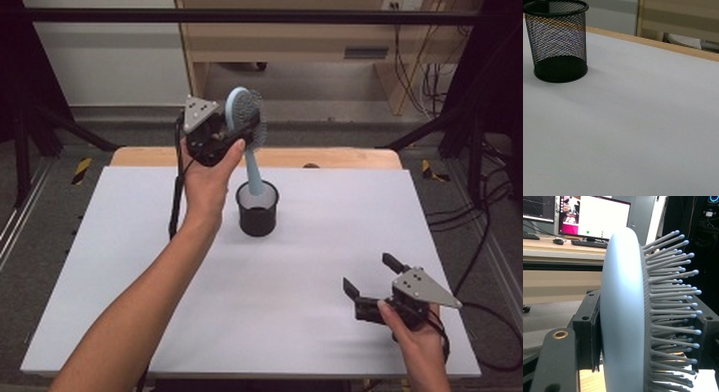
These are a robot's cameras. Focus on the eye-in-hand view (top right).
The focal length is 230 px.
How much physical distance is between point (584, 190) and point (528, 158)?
6.2 centimetres

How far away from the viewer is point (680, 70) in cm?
37.3

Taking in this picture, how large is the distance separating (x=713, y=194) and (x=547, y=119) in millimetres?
176

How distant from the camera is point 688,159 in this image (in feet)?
0.715

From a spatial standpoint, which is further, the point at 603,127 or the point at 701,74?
the point at 701,74

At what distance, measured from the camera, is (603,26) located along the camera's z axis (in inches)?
65.92

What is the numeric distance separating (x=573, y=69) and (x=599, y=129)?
0.376 feet

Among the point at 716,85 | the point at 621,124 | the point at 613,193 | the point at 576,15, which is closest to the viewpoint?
the point at 613,193

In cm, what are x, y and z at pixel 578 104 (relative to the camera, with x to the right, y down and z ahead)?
(-5.2, 0.8, 28.0)

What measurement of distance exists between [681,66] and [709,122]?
0.143 m

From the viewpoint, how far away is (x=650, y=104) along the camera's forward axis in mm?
290

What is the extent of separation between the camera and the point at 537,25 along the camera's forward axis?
27.5 cm

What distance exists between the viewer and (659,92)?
0.313 meters

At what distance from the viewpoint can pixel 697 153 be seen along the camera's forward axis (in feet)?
0.740

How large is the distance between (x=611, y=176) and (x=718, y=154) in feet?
0.347

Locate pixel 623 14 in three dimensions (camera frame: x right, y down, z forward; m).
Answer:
(0.013, -0.576, 1.549)

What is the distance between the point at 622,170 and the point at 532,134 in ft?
0.324

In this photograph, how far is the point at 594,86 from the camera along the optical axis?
317mm

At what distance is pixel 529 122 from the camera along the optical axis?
24.5 centimetres

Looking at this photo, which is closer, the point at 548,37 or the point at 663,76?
the point at 548,37

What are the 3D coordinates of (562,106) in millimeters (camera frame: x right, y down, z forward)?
(-72, 10, 274)

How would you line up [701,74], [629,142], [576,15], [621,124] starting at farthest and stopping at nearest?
1. [701,74]
2. [576,15]
3. [621,124]
4. [629,142]

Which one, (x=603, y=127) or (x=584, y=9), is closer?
(x=603, y=127)
